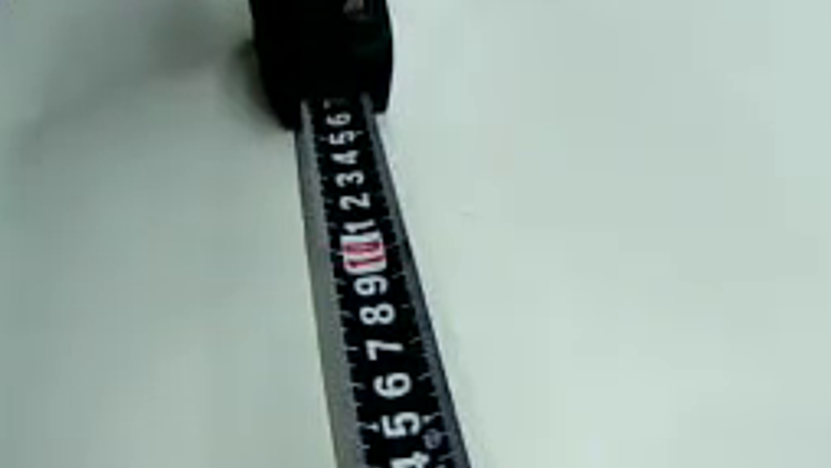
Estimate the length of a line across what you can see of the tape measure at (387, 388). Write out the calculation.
True size ≈ 2.5 cm
Edge pixels: (332, 404), (442, 373)
Size in the image = √((442 - 332)² + (404 - 373)²) = 114 px
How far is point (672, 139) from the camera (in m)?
0.215
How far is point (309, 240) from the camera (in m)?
0.190
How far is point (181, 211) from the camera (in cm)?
20.4
